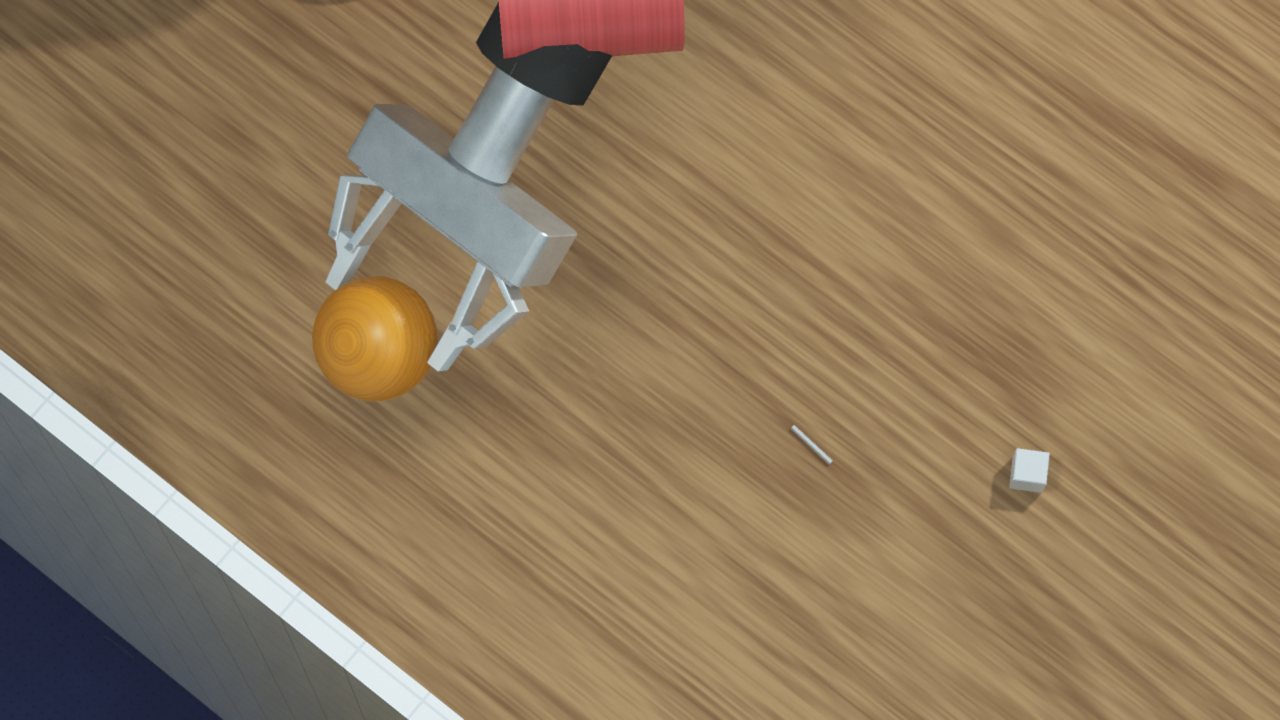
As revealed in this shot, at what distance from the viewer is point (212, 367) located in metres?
2.154

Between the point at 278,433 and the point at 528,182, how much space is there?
25.6 cm

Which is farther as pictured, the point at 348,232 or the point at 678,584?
the point at 678,584

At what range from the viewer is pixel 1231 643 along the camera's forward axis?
209.7 cm

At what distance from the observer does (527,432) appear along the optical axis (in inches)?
84.28

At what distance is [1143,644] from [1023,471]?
144 mm

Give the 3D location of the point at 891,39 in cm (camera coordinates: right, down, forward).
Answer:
(18.4, -23.5, 223.6)

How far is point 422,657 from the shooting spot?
6.858 ft

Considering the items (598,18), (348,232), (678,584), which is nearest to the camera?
(598,18)

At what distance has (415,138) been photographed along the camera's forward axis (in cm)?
188.8

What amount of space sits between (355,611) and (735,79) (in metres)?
0.478

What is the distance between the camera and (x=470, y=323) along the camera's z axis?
1910 mm

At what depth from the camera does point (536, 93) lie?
1860 millimetres

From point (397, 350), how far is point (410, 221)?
0.307 m

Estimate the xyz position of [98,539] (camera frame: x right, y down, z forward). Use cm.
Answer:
(-38.3, 12.7, 215.6)

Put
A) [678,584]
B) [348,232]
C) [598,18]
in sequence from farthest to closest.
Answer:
[678,584], [348,232], [598,18]

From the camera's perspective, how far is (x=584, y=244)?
2184mm

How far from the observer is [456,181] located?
6.160ft

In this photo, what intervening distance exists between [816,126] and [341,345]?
0.472 meters

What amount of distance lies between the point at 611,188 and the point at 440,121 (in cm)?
13.5

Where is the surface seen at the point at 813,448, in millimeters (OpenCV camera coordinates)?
(121, 62, 2136)

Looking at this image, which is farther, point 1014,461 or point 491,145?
point 1014,461
